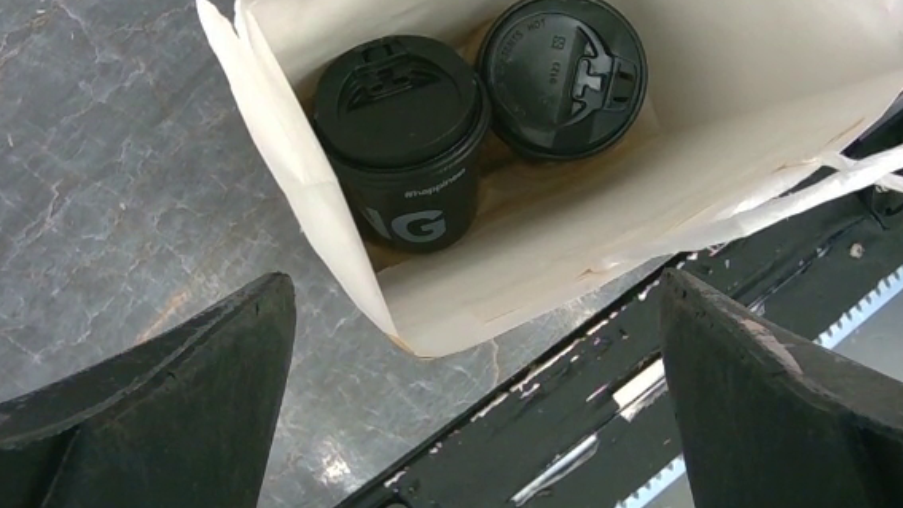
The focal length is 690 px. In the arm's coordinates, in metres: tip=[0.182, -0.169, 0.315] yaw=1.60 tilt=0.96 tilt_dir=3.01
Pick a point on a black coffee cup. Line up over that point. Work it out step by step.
Black coffee cup: at (403, 104)
Where the gripper would land: (377, 257)
Error right in the picture ≈ 0.006 m
Error up in the picture ≈ 0.075 m
Picture right, in the arm's axes = (cos(yaw), sin(yaw)) = (cos(1.60), sin(1.60)) = (-0.029, 1.000)
Picture up, in the arm's axes = (-sin(yaw), cos(yaw)) = (-1.000, -0.029)
Move = error right · picture right + error up · picture up = 0.006 · (-0.029, 1.000) + 0.075 · (-1.000, -0.029) = (-0.075, 0.004) m
Goal = tip + move = (0.182, -0.169) + (-0.075, 0.004) = (0.107, -0.165) m
Distance to move = √((-0.075)² + 0.004²) = 0.075 m
Lined up before the move (within 0.02 m)? 0.075 ≥ 0.02, so no
